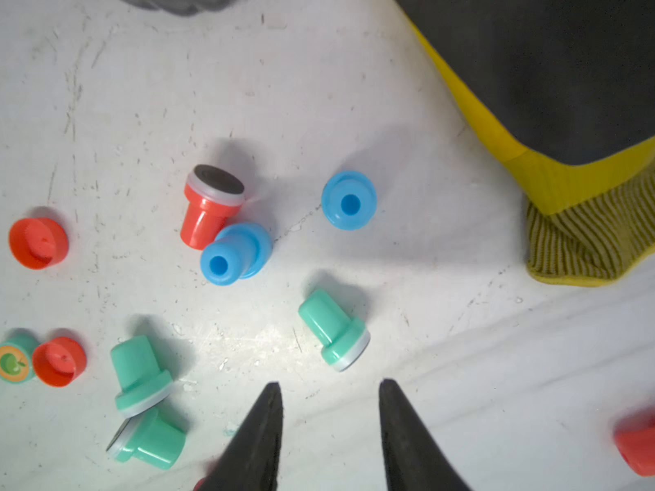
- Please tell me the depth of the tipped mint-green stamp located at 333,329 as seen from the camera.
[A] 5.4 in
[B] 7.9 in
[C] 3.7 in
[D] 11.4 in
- [A] 5.4 in
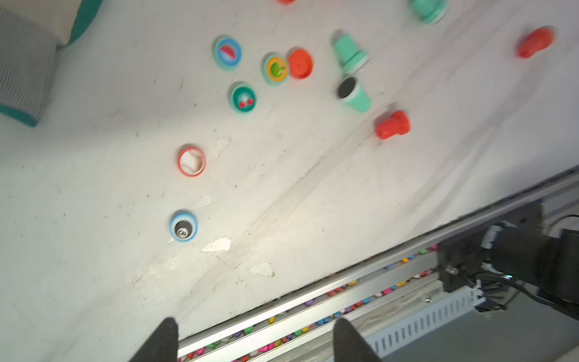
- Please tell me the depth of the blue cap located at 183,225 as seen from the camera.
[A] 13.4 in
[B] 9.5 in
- [B] 9.5 in
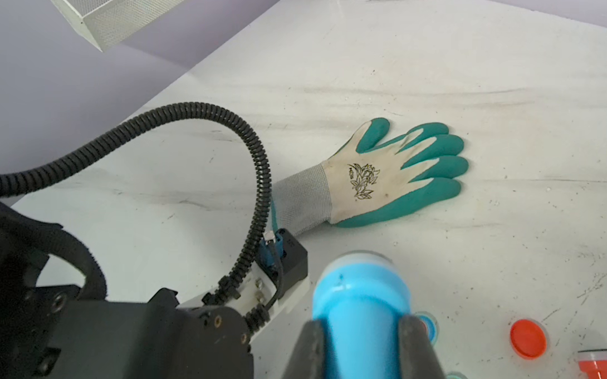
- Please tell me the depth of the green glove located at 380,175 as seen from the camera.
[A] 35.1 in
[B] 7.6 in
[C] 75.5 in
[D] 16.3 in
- [D] 16.3 in
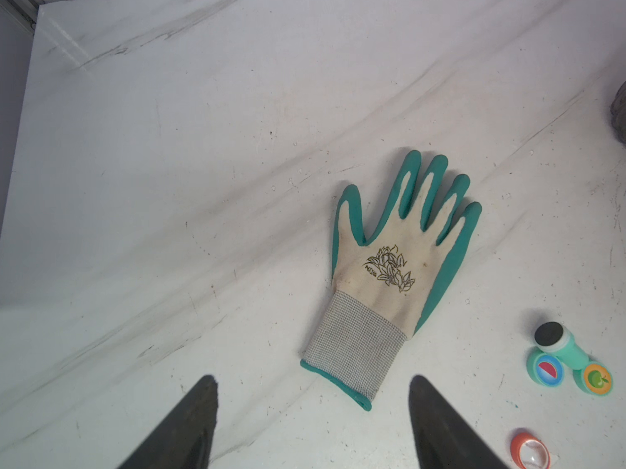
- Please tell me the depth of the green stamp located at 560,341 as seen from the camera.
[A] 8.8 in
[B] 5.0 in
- [A] 8.8 in
